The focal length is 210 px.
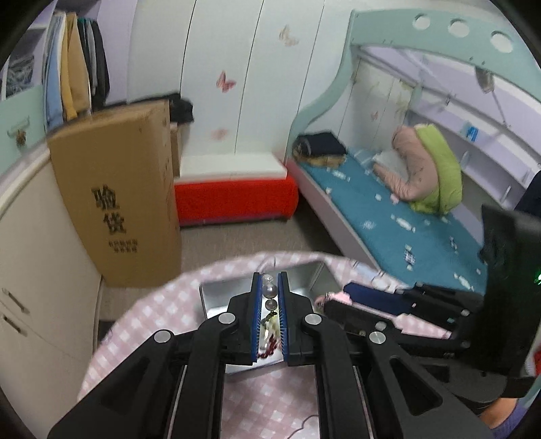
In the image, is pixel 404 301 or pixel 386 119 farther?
pixel 386 119

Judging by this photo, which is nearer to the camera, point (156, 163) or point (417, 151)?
point (156, 163)

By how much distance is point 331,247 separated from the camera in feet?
4.604

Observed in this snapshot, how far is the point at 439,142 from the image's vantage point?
3.412ft

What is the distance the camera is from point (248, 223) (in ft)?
4.801

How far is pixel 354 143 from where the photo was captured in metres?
1.630

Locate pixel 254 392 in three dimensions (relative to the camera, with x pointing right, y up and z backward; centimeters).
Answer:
(-1.9, -17.8, -17.1)

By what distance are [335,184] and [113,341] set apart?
4.057 ft

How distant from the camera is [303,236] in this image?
4.766ft

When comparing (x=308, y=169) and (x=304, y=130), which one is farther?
(x=304, y=130)

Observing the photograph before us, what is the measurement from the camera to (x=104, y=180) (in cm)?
54.2

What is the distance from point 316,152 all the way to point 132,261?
4.047ft

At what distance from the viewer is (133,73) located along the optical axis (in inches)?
30.91

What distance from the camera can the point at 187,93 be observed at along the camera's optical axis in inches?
40.35

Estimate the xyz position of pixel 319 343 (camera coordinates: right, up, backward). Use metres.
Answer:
(0.018, -0.044, -0.068)

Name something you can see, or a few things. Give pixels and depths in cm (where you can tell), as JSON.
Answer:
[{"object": "necklace", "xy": [269, 291]}, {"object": "bed", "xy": [388, 209], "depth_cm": 109.0}]

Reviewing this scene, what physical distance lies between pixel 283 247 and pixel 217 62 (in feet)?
4.137

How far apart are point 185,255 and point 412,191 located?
1497 millimetres
